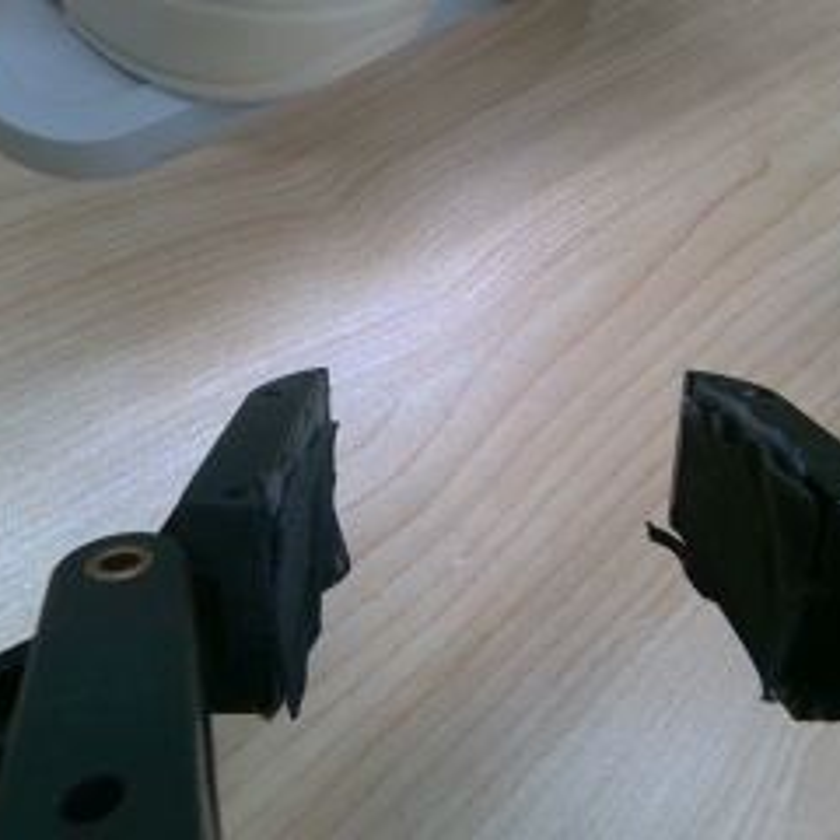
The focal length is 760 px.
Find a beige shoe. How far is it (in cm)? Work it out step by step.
Pixel: (225, 50)
Endpoints: (99, 50), (390, 50)
Size in pixels = 390 − 99 = 291 px
Actual size ≈ 6.1 cm
Distance = focal length × actual size ÷ size in pixels = 760 × 6.1 ÷ 291 = 15.9 cm
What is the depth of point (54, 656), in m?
0.059
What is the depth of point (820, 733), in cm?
17.6
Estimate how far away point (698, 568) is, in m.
0.098
